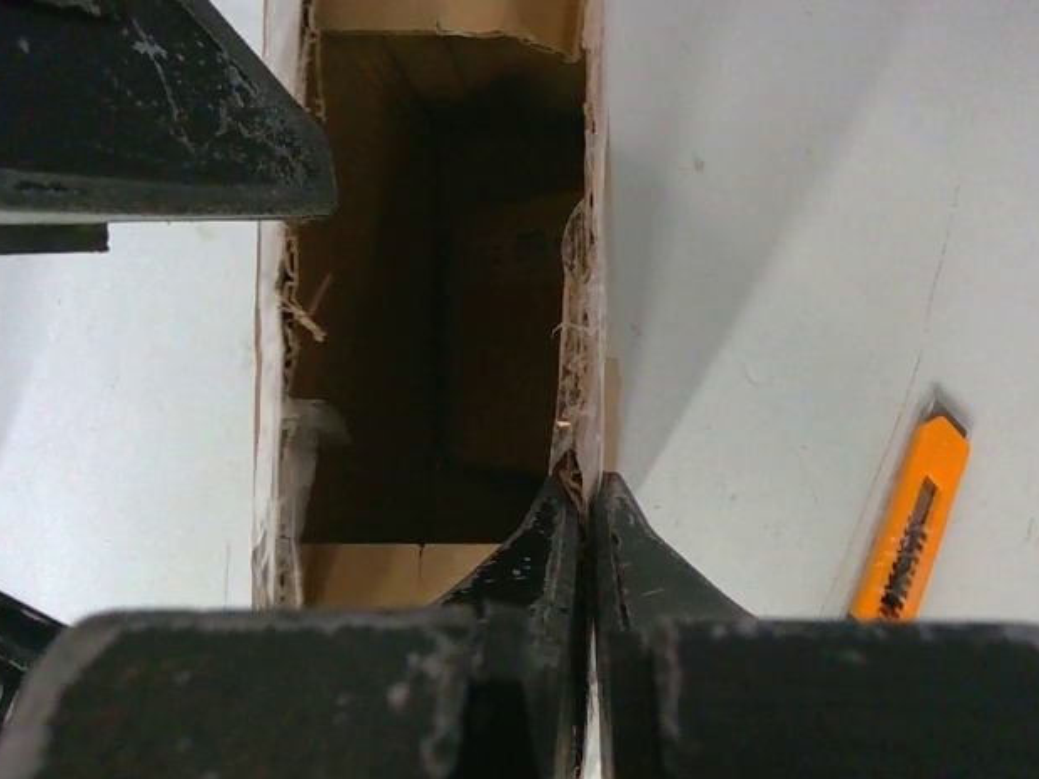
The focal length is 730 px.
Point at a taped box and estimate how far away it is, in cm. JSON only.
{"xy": [433, 292], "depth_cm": 24.7}
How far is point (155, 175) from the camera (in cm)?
8.8
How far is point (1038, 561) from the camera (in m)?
0.308
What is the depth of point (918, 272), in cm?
31.1
